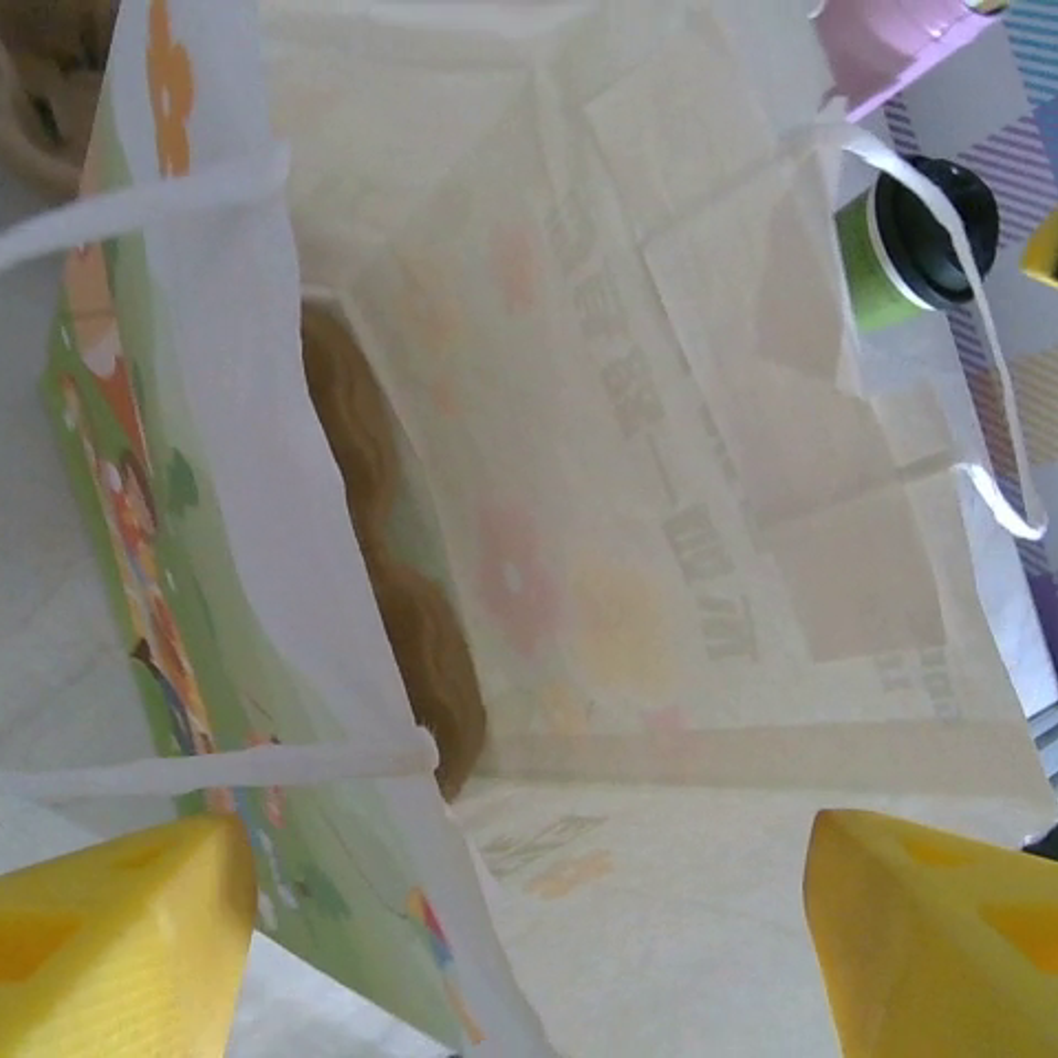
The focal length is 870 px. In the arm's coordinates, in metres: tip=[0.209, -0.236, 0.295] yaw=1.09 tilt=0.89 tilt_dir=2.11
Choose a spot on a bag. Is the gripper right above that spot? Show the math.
Bag: at (560, 210)
Spot straight below the gripper: (445, 847)
Error right in the picture ≈ 0.068 m
Error up in the picture ≈ 0.159 m
Picture right, in the arm's axes = (cos(yaw), sin(yaw)) = (cos(1.09), sin(1.09)) = (0.462, 0.887)
Picture up, in the arm's axes = (-sin(yaw), cos(yaw)) = (-0.887, 0.462)
Move = error right × picture right + error up × picture up = 0.068 × (0.462, 0.887) + 0.159 × (-0.887, 0.462) = (-0.110, 0.134) m
Goal = tip + move = (0.209, -0.236) + (-0.110, 0.134) = (0.099, -0.102) m
Distance to move = √((-0.110)² + 0.134²) = 0.173 m
Lined up (within 0.02 m)? 0.173 ≥ 0.02, so no
